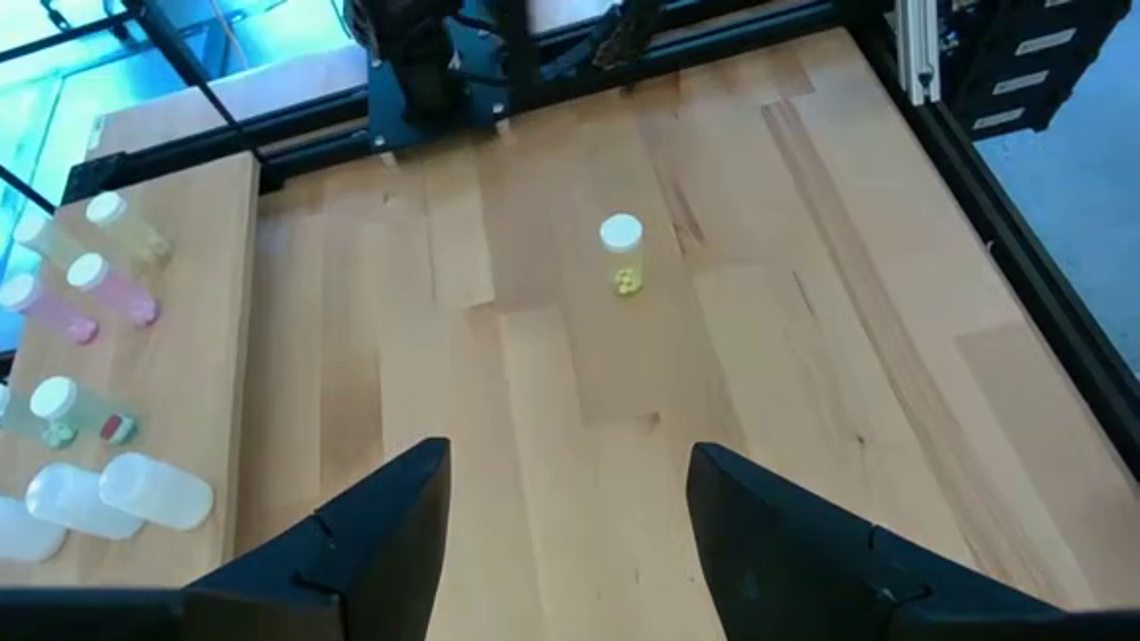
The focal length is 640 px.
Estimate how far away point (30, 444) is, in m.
0.45
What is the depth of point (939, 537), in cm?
34.7
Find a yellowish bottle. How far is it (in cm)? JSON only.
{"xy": [620, 227], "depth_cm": 43.6}
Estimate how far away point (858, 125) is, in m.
0.48
